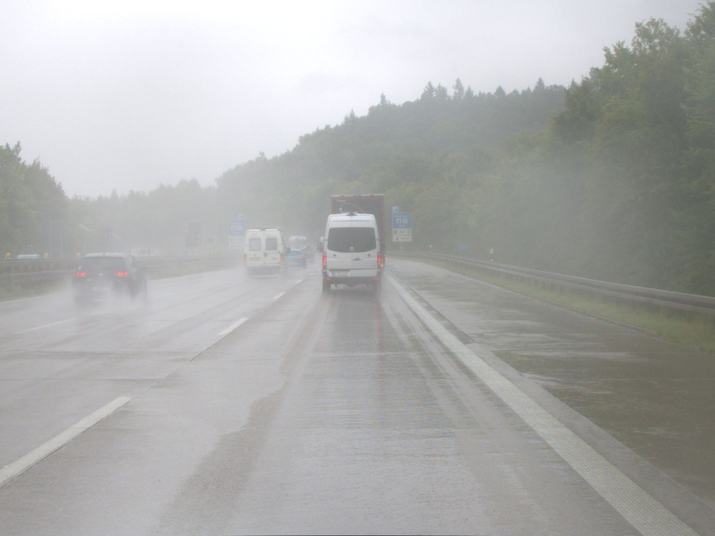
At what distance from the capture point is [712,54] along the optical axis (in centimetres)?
4369

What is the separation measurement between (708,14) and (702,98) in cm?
314

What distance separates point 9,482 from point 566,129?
227ft

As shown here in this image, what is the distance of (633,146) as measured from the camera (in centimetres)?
5532

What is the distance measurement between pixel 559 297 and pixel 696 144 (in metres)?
7.88

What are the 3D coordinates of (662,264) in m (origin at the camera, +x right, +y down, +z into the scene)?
(9.35, -0.10, 47.08)

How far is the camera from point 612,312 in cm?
3385

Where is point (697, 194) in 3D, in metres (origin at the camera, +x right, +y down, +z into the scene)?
(10.30, -2.20, 46.47)

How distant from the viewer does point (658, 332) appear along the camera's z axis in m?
27.6

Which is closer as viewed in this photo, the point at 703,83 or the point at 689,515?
the point at 689,515

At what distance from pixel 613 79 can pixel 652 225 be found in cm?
1985

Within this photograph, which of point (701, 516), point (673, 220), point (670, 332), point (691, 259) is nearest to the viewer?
point (701, 516)

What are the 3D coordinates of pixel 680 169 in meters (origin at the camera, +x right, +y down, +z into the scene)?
(10.06, -3.03, 47.76)

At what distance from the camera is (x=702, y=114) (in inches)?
1800

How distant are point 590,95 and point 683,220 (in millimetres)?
20593

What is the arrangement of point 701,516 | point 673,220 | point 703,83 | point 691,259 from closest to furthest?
1. point 701,516
2. point 703,83
3. point 691,259
4. point 673,220

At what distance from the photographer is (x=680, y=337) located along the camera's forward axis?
2596 cm

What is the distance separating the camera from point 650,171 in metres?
54.2

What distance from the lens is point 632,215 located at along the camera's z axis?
60.4m

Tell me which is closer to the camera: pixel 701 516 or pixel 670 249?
pixel 701 516

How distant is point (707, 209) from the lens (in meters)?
45.6

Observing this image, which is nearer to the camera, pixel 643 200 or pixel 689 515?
pixel 689 515

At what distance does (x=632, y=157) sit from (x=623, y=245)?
19.9 feet
